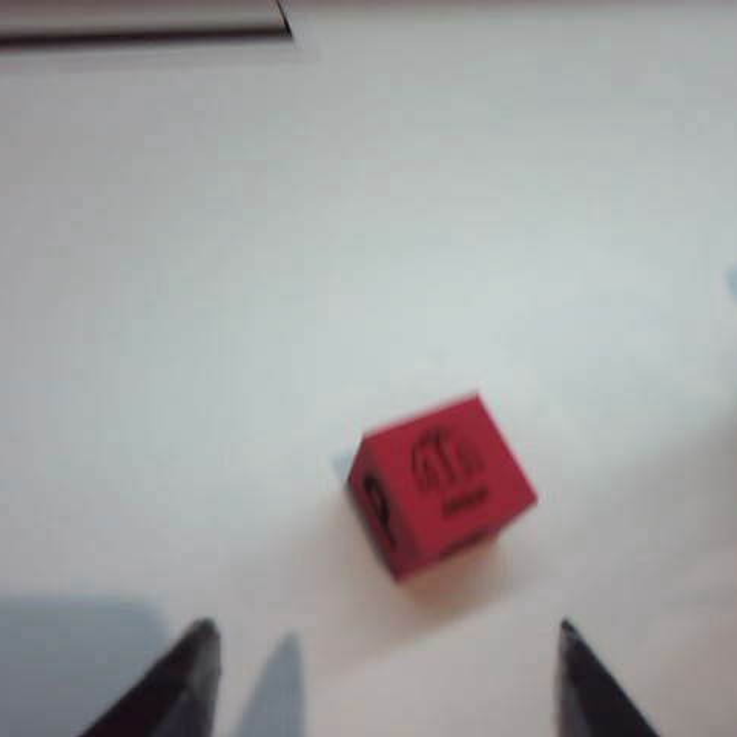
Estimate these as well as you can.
Operator: Am I, at my fingertips, closer than 7.5 cm to the colourful box at pixel (436, 482)? (yes/no)
Robot: no
